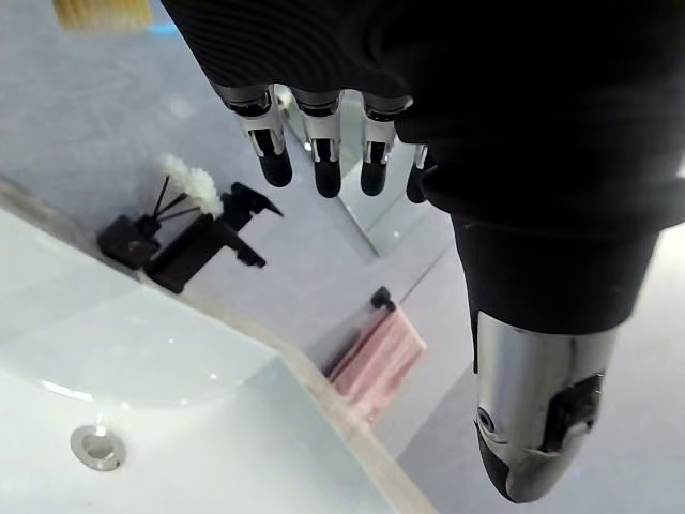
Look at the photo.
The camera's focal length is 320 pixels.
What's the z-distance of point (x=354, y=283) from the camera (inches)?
That's 32.3 in.
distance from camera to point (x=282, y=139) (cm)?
Point (x=282, y=139) sits about 15.9 cm away.
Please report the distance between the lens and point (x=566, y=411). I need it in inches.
Somewhere near 3.2 in.
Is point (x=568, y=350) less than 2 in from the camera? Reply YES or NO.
NO
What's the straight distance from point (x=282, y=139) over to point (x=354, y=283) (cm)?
Somewhere around 67.2 cm.
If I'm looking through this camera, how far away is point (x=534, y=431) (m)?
That's 0.085 m.
